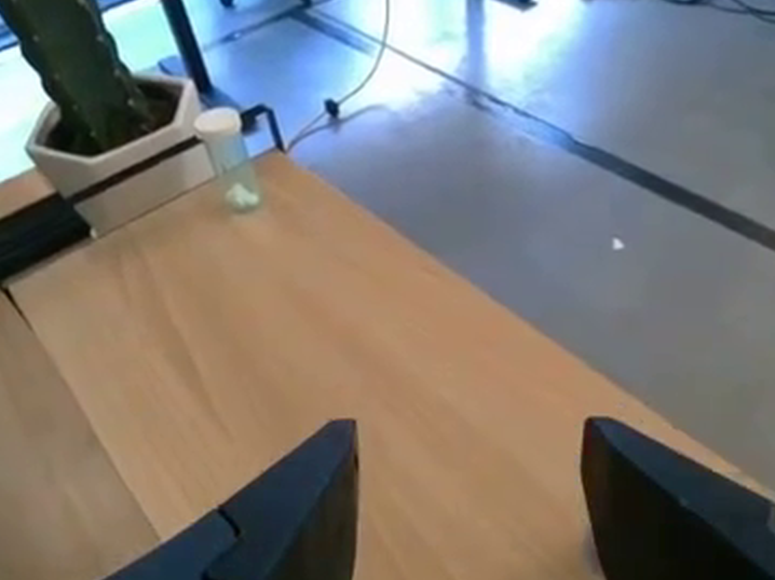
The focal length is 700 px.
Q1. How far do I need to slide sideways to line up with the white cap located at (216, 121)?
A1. Roughly 0.127 m to the left.

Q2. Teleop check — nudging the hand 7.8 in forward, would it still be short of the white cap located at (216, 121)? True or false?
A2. True

